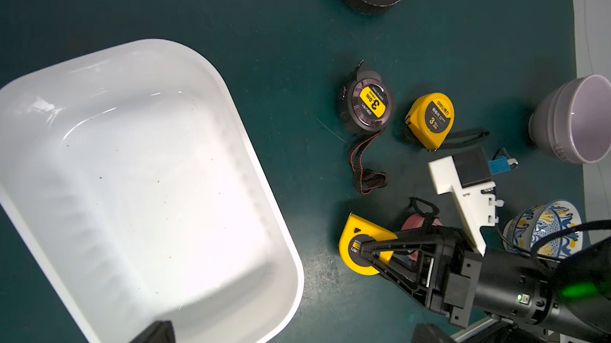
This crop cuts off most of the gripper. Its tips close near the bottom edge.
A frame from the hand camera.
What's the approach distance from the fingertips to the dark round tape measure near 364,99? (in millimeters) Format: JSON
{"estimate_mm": 221}
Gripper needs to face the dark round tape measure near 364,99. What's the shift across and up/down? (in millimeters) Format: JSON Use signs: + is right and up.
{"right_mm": 74, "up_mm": 52}
